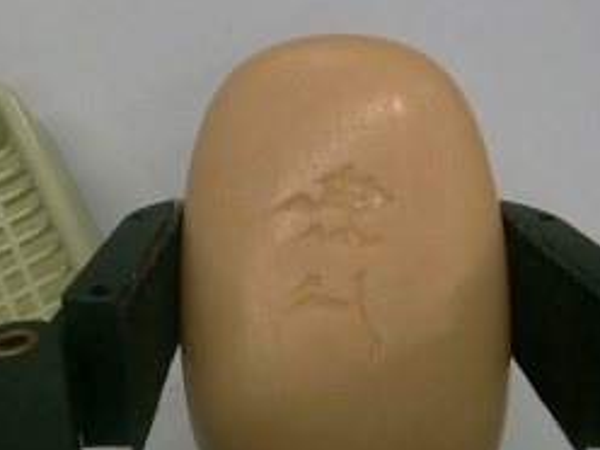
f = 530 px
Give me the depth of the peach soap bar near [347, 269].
about 7.8 cm
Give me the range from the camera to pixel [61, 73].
about 23.3 cm
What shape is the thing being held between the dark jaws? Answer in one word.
Oval
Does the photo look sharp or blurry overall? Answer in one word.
Blurry
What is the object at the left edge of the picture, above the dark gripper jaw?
A pale green slatted tray or dish
